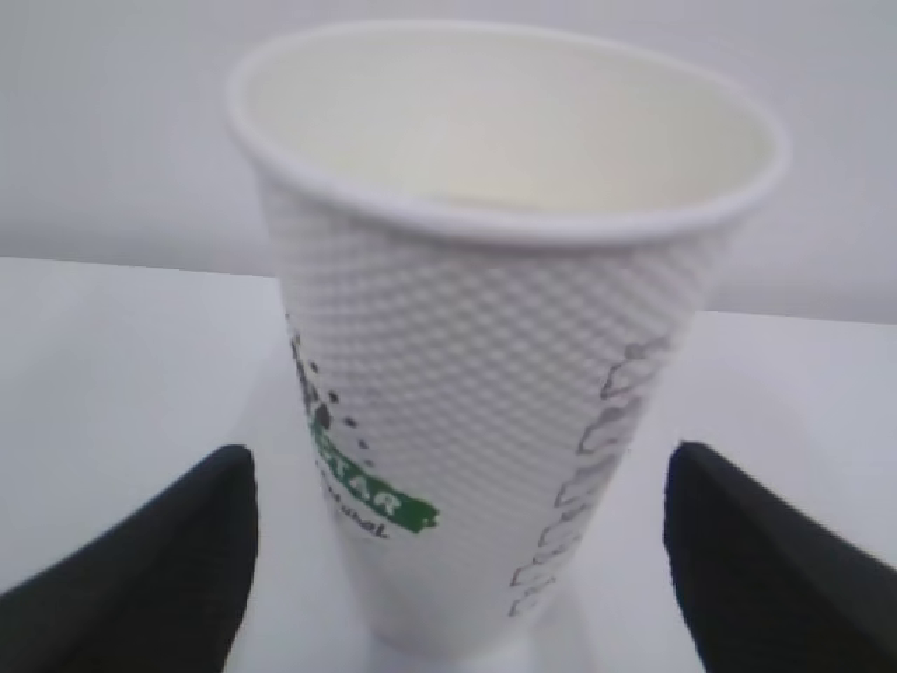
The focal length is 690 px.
Find a paper cup and give the pixel. Answer: (491, 352)
